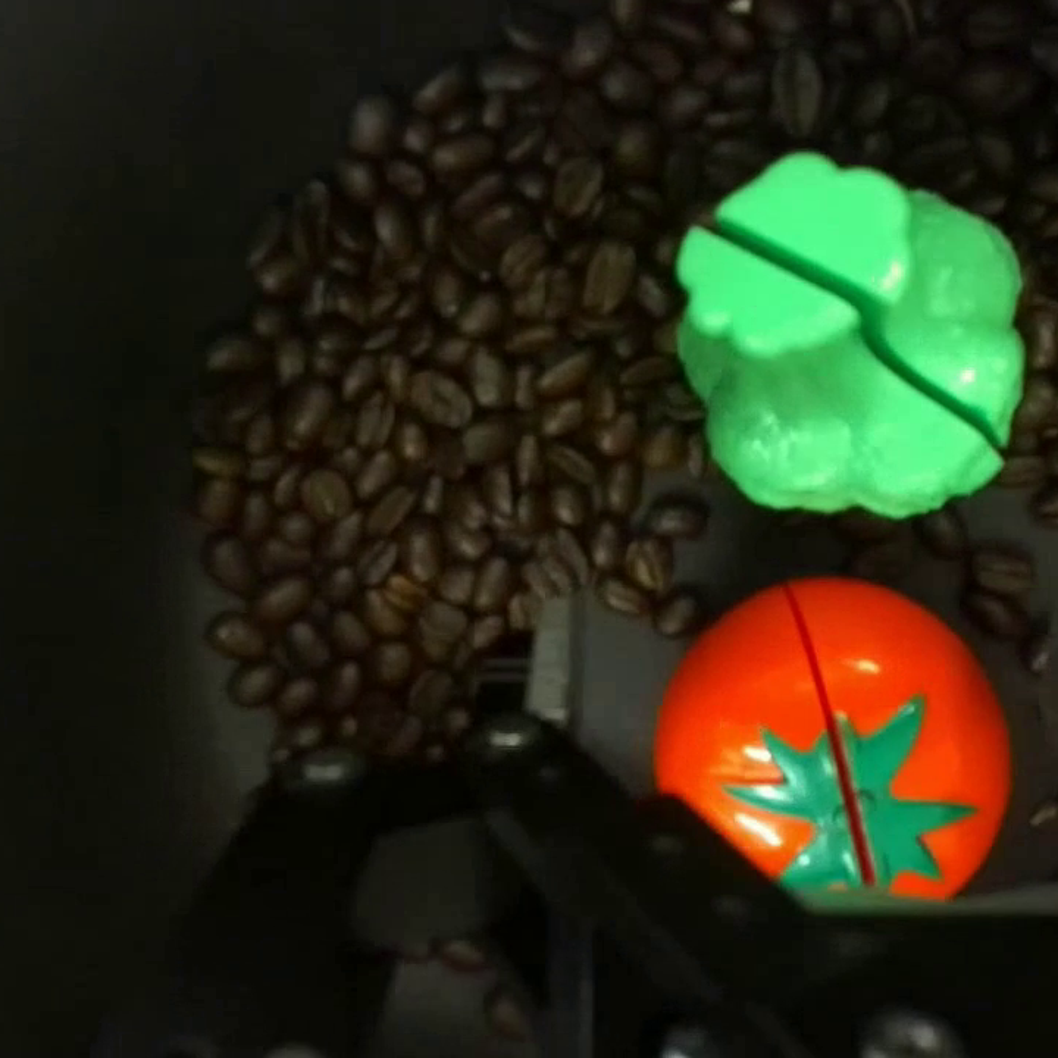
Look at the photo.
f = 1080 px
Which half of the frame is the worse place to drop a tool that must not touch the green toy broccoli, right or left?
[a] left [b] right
b
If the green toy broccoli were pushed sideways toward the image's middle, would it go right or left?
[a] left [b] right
a
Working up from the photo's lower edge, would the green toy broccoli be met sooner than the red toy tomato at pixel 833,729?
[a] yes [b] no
b
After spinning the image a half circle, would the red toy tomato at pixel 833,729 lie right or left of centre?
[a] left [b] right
a
